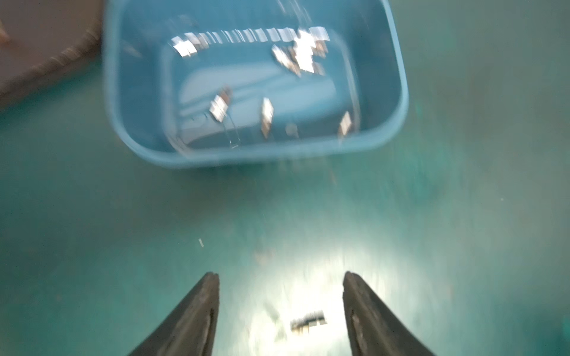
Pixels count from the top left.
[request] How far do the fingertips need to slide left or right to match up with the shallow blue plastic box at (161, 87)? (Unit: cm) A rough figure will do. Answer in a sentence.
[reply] My estimate is 12 cm to the left.
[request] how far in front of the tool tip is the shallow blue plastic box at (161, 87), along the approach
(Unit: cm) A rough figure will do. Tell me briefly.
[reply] Approximately 16 cm.
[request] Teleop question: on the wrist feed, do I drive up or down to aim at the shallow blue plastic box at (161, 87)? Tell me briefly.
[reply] Up in the wrist-cam view.
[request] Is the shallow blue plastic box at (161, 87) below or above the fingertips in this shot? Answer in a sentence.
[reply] The shallow blue plastic box at (161, 87) appears above the fingertips in the shot.
